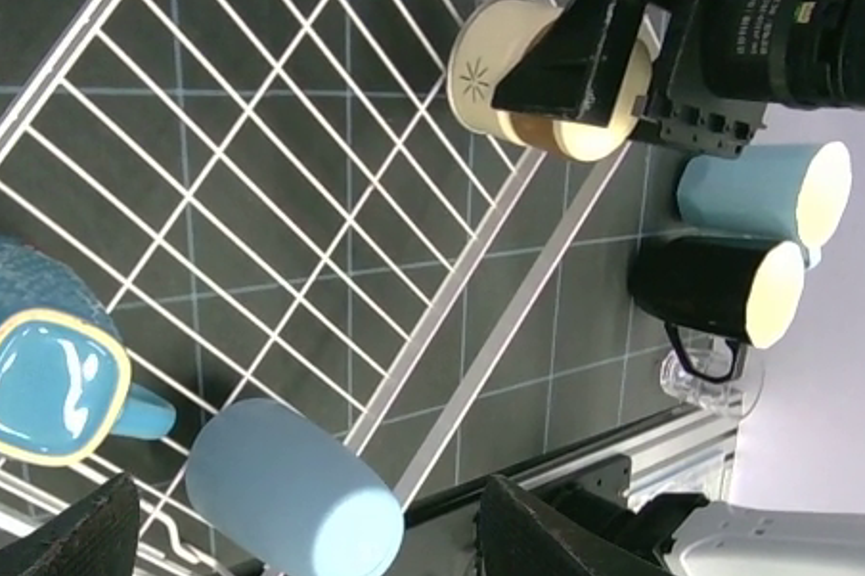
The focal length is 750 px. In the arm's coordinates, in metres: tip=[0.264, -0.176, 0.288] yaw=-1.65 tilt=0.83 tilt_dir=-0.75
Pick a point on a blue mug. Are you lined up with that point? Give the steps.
Blue mug: at (2, 349)
Spot straight below the gripper: (97, 369)
Offset right in the picture ≈ -0.029 m
Offset up in the picture ≈ 0.010 m
Picture right, in the arm's axes = (cos(yaw), sin(yaw)) = (cos(-1.65), sin(-1.65)) = (-0.079, -0.997)
Picture up, in the arm's axes = (-sin(yaw), cos(yaw)) = (0.997, -0.079)
Move = offset right × picture right + offset up × picture up = -0.029 × (-0.079, -0.997) + 0.010 × (0.997, -0.079) = (0.012, 0.028) m
Target = tip + move = (0.264, -0.176) + (0.012, 0.028) = (0.276, -0.148) m
Distance to move = √(0.012² + 0.028²) = 0.030 m
Lined up (within 0.02 m)? 0.030 ≥ 0.02, so no
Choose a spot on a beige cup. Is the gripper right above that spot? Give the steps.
Beige cup: at (500, 33)
Spot straight below the gripper: (97, 369)
Offset right in the picture ≈ 0.251 m
Offset up in the picture ≈ 0.141 m
Picture right, in the arm's axes = (cos(yaw), sin(yaw)) = (cos(-1.65), sin(-1.65)) = (-0.079, -0.997)
Picture up, in the arm's axes = (-sin(yaw), cos(yaw)) = (0.997, -0.079)
Move = offset right × picture right + offset up × picture up = 0.251 × (-0.079, -0.997) + 0.141 × (0.997, -0.079) = (0.121, -0.261) m
Target = tip + move = (0.264, -0.176) + (0.121, -0.261) = (0.385, -0.437) m
Distance to move = √(0.121² + (-0.261)²) = 0.288 m
Lined up (within 0.02 m)? 0.288 ≥ 0.02, so no
